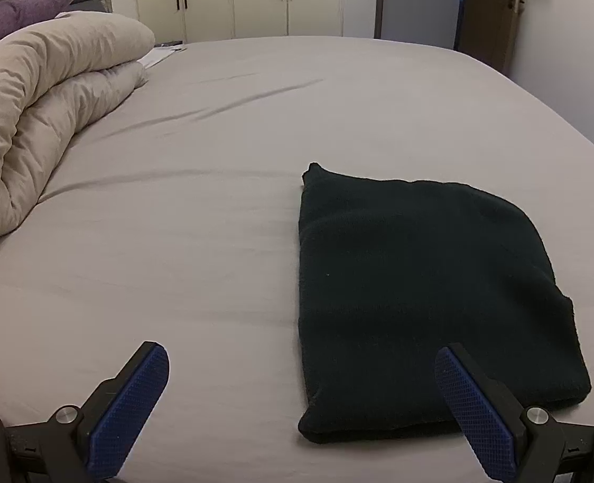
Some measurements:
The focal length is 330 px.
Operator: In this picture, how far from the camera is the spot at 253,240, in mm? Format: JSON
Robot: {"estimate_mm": 373}
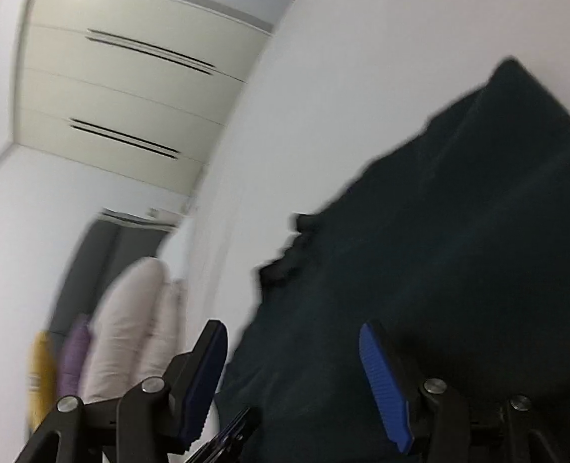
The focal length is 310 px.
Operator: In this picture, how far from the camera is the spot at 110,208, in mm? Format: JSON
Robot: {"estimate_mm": 1988}
